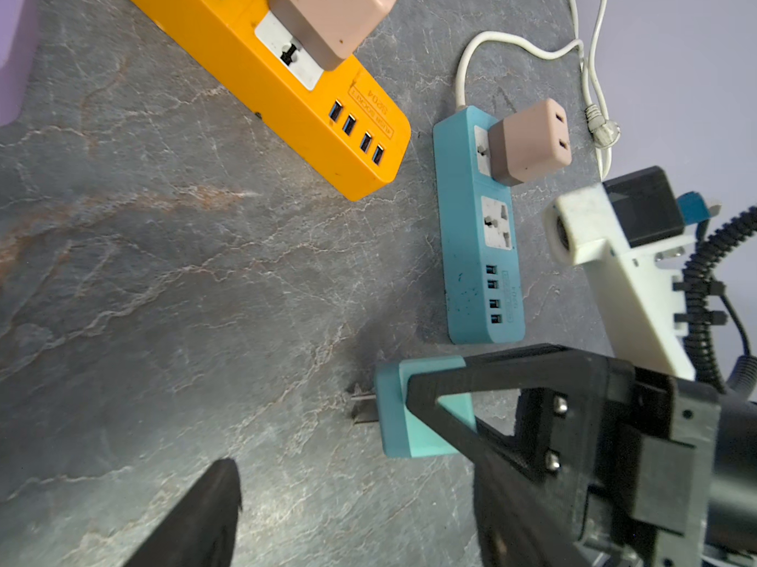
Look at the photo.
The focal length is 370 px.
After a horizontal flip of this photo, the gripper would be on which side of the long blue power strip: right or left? Right
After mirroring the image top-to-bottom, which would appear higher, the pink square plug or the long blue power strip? The long blue power strip
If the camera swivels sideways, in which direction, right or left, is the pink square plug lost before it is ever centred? Left
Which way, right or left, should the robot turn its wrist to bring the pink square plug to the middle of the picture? Right
